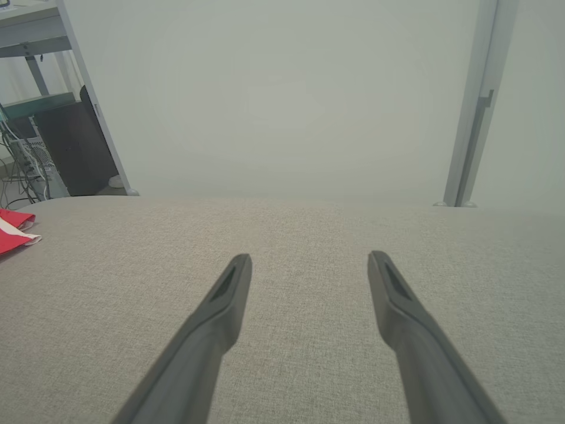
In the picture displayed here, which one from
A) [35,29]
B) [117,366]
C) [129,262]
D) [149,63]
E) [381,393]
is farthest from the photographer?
[35,29]

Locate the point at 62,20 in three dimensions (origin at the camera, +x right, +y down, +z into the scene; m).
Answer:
(-0.580, -0.504, 0.820)

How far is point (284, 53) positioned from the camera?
0.688 metres

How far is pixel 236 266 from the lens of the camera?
0.321 feet

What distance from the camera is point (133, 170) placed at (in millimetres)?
973

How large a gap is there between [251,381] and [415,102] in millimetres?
661

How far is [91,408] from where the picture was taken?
0.693ft

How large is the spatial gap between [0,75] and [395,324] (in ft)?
10.988

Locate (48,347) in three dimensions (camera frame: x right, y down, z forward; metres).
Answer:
(-0.211, 0.122, 0.262)

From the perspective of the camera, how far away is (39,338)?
10.73 inches

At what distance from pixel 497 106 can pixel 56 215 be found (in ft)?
2.937

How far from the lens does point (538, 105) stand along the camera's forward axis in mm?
579

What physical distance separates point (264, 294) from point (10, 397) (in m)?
0.220

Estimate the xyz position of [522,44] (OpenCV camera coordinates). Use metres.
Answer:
(0.472, -0.332, 0.546)

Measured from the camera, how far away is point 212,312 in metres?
0.078

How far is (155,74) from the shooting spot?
0.800 meters

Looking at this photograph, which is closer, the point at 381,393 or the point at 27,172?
the point at 381,393

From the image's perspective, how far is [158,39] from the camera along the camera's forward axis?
75.7 cm

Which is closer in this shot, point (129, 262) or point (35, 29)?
point (129, 262)

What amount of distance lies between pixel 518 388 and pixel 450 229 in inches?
8.94

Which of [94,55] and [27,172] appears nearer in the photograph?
[94,55]

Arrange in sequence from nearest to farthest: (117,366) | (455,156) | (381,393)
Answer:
(381,393) < (117,366) < (455,156)

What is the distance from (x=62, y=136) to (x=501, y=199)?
6.096 ft
